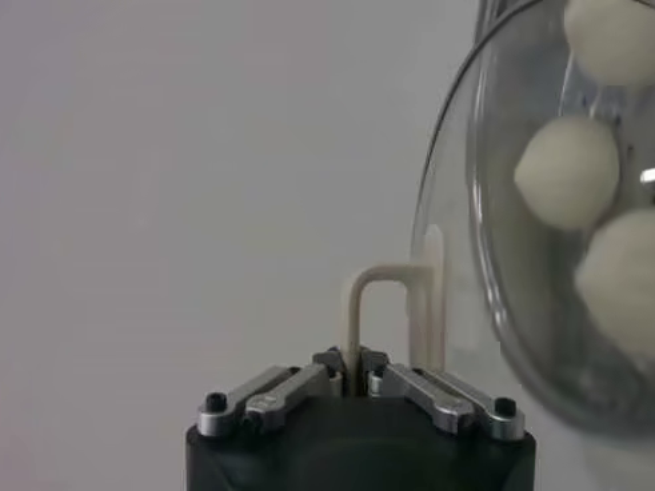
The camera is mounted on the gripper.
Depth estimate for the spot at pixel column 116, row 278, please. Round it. 22 in.
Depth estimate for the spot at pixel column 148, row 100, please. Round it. 22 in.
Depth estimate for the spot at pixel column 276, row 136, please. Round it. 22 in.
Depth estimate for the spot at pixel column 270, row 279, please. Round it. 22 in.
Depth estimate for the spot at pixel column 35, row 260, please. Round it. 22 in.
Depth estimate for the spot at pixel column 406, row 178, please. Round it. 22 in.
